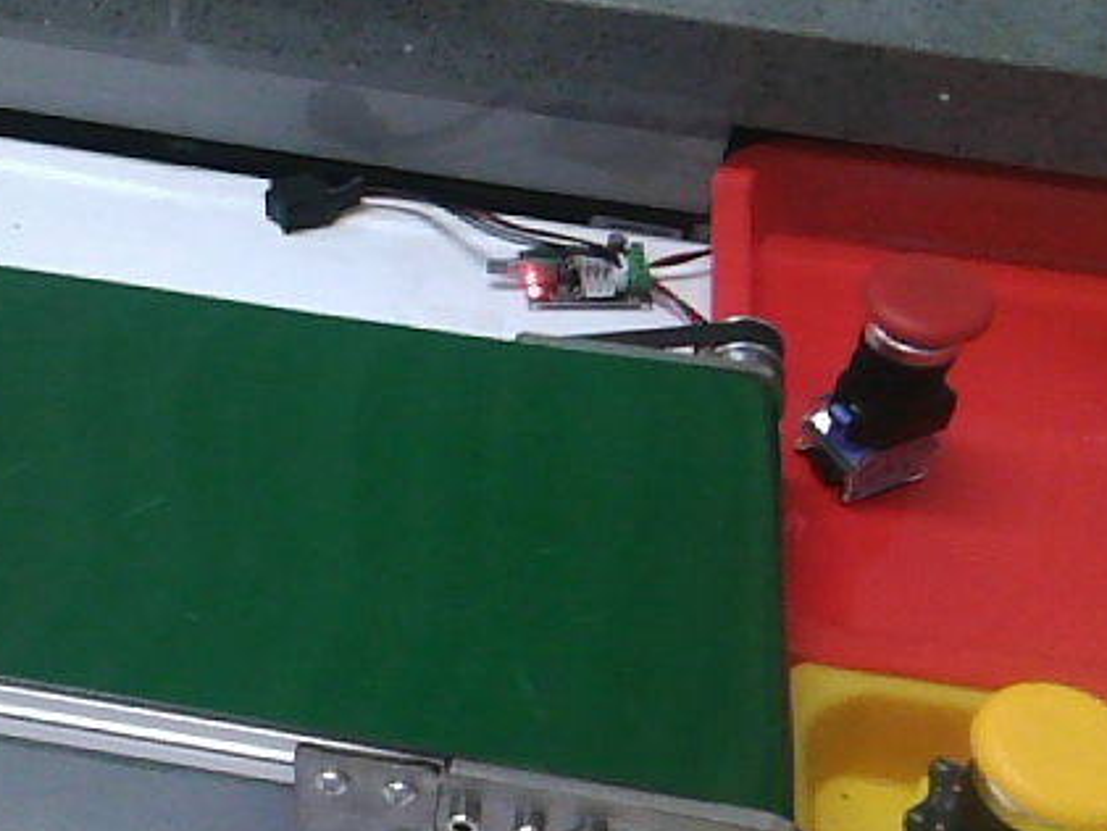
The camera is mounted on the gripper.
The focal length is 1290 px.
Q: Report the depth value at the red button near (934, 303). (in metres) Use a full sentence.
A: From the viewpoint of this photo, the red button near (934, 303) is 0.381 m away.
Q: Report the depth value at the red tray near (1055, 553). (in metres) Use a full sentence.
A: From the viewpoint of this photo, the red tray near (1055, 553) is 0.422 m away.
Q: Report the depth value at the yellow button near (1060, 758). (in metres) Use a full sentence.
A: From the viewpoint of this photo, the yellow button near (1060, 758) is 0.283 m away.
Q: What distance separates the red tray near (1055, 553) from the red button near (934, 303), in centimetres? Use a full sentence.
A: Measured point to point, the red tray near (1055, 553) and the red button near (934, 303) are 10.0 cm apart.
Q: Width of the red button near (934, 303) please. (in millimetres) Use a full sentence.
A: The real-world width of the red button near (934, 303) is close to 36 mm.
